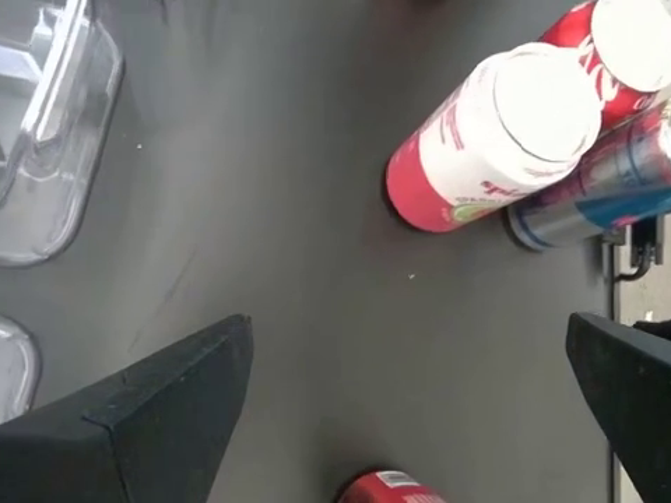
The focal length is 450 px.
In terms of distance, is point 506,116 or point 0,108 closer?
point 506,116

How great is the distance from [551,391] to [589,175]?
0.153 meters

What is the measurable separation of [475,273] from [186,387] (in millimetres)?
254

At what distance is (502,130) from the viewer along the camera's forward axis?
0.190 m

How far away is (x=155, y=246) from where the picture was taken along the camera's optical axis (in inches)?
10.03

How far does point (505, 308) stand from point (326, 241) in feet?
0.433

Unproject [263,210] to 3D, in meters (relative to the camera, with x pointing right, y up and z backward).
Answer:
(-0.042, 0.024, -0.273)

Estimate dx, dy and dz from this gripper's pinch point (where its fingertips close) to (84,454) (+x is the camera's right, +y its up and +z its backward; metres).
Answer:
(-0.048, -0.004, 0.052)

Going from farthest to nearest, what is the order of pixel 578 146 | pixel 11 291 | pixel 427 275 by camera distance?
pixel 427 275, pixel 11 291, pixel 578 146

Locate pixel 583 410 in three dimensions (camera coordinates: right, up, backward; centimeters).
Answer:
(17.5, -11.2, -30.5)

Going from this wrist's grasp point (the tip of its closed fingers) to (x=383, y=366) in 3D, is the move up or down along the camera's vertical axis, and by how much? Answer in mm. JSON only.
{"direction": "down", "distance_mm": 50}

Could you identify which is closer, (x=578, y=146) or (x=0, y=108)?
(x=578, y=146)

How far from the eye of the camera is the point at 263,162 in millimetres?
277

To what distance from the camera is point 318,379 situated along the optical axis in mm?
265

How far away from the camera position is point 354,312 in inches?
10.88

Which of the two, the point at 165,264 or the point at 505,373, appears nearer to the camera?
the point at 165,264

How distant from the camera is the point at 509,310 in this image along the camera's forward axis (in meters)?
0.303

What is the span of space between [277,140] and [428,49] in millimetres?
133

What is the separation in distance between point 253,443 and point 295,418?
26mm

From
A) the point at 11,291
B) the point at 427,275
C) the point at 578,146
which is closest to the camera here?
the point at 578,146

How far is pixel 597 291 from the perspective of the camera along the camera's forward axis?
0.324 meters

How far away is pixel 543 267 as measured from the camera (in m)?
0.315

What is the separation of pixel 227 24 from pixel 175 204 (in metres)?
0.119

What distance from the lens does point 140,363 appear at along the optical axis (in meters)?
0.080

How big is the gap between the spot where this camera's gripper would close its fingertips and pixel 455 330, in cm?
19.5

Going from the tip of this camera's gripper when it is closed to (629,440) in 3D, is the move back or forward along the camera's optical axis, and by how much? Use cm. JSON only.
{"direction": "back", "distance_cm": 2.8}

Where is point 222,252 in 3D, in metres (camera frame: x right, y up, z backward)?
(-0.064, 0.000, -0.263)
